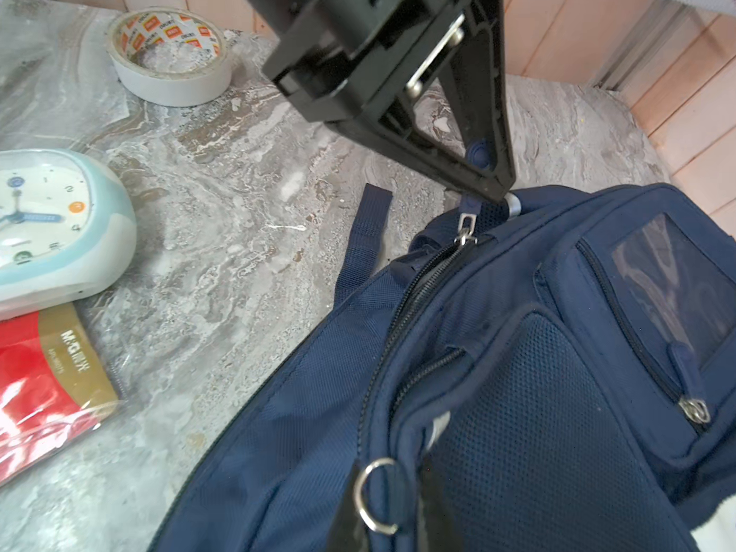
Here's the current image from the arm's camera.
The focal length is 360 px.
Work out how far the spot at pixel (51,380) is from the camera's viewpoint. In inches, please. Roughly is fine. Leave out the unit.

8

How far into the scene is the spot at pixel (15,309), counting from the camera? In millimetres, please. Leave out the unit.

207

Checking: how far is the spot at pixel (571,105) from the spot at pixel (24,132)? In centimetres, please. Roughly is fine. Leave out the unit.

56

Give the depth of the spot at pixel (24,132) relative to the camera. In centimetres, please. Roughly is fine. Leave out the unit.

27

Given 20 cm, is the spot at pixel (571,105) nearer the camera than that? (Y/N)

N

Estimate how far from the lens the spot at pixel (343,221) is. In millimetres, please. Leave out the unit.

293

